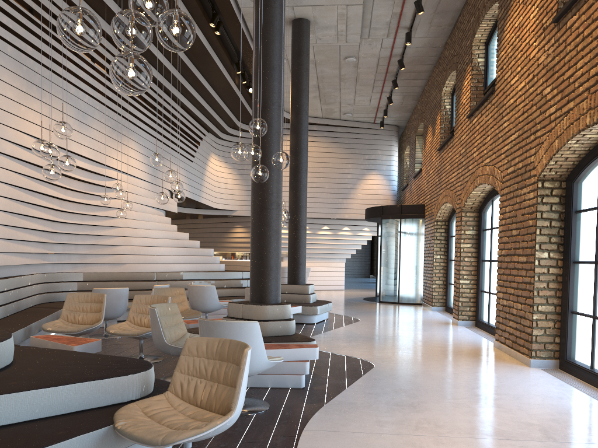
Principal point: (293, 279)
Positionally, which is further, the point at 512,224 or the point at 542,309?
the point at 512,224

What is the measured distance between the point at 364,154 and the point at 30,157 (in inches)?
524

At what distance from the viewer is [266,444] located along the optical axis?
347cm

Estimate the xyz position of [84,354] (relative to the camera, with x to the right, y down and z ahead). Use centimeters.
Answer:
(-146, 53, 362)

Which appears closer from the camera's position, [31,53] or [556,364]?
[556,364]

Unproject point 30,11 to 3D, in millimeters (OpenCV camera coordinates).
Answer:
(-3684, -3763, 7230)

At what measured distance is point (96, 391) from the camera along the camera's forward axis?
2.91m

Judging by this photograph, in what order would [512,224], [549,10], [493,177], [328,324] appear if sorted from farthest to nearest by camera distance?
[328,324]
[493,177]
[512,224]
[549,10]

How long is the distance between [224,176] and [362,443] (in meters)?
15.2

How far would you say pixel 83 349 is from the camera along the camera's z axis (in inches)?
200

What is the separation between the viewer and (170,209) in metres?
12.6

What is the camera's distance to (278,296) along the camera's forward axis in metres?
6.12

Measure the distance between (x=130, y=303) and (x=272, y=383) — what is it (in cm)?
558

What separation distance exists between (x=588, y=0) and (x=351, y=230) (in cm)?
1506

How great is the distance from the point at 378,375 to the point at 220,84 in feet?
34.3

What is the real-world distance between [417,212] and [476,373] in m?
8.98

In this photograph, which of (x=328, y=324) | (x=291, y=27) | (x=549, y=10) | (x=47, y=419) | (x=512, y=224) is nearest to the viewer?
(x=47, y=419)

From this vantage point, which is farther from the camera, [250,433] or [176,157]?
[176,157]

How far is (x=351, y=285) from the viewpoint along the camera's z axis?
945 inches

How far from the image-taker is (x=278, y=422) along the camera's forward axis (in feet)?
12.9

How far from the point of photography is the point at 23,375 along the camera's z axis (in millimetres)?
2940

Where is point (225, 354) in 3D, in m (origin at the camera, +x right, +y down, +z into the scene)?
(-0.40, 0.44, 3.06)

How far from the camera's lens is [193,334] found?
215 inches
